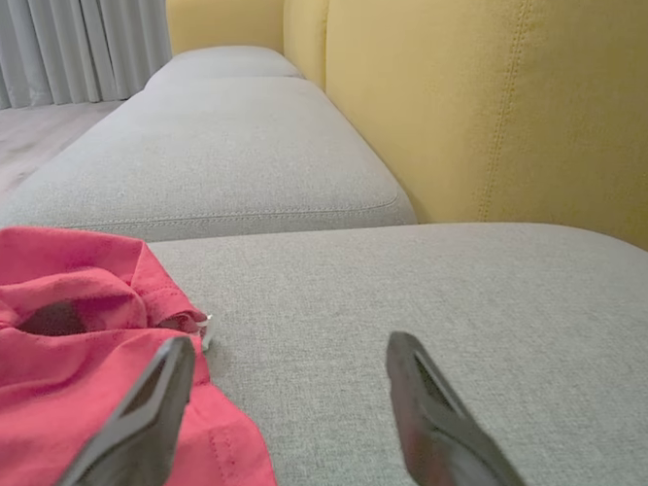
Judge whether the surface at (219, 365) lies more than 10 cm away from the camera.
yes
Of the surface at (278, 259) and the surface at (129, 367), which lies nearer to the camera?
the surface at (129, 367)
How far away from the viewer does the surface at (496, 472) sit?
6.9 cm
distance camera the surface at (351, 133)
87.2 cm
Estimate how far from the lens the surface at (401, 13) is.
82.3 cm
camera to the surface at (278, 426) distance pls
20.5 cm
